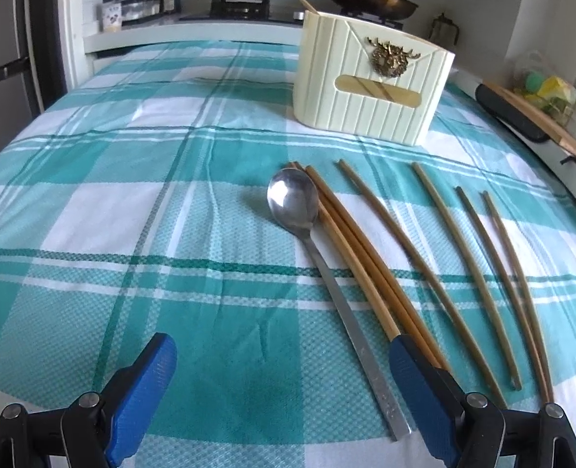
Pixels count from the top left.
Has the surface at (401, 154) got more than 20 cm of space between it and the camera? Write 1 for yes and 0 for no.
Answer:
1
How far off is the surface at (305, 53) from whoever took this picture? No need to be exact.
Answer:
28 cm.
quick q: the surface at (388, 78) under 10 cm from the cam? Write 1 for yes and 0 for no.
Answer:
0
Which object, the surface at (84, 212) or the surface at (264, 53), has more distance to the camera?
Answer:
The surface at (264, 53).
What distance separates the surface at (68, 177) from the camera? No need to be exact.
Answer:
21 cm.
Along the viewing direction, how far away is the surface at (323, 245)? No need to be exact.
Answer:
19 cm.
